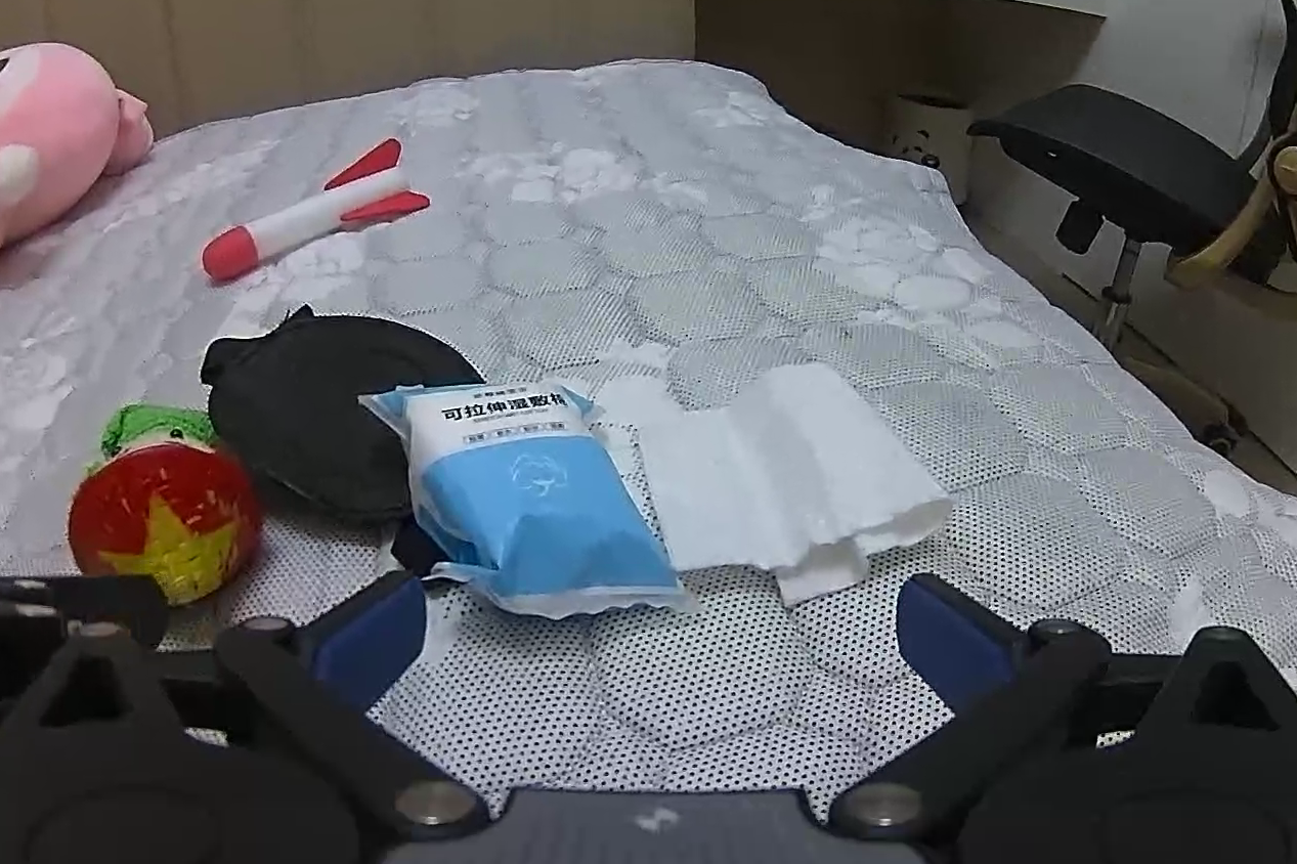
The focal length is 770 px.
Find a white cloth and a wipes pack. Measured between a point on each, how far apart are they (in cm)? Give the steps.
White cloth: pixel (790, 481), depth: about 29.2 cm
Wipes pack: pixel (534, 518), depth: about 23.4 cm
Difference across the image: about 8.9 cm
Depth difference = 29.2 - 23.4 = 5.8 cm
Straight-line distance = sqrt(difference across the image^2 + depth difference^2) = sqrt(8.9^2 + 5.8^2) = 10.6 cm
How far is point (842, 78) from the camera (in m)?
1.67
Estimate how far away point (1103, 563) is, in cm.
26.2
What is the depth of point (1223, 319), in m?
1.10
